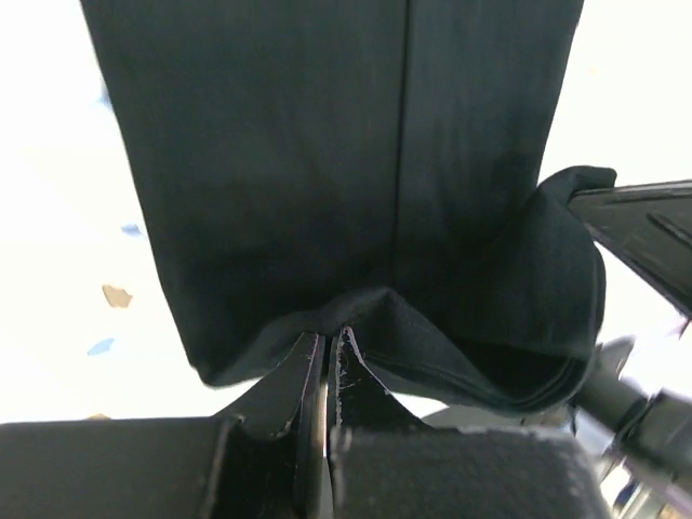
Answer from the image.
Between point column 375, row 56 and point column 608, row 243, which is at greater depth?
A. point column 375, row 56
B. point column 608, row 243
B. point column 608, row 243
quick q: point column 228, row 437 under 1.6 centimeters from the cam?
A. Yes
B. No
B. No
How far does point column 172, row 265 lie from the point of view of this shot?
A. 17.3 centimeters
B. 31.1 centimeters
A. 17.3 centimeters
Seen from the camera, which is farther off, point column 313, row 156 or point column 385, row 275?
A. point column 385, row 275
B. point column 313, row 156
A. point column 385, row 275
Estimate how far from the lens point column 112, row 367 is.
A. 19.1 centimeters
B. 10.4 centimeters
A. 19.1 centimeters
